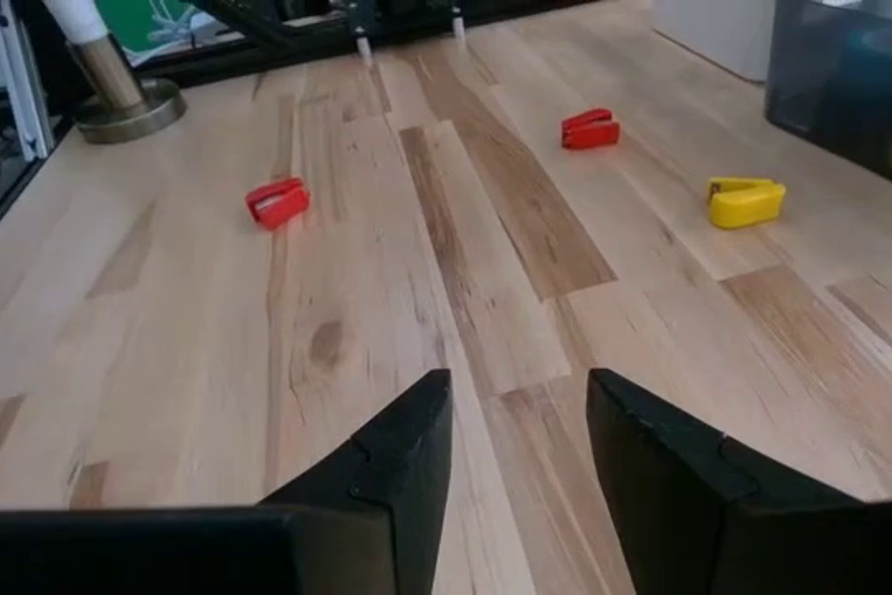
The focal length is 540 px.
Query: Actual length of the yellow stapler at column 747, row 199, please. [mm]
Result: I'd say 39 millimeters.
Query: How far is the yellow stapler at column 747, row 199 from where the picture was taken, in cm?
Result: 28.9 centimeters or so.
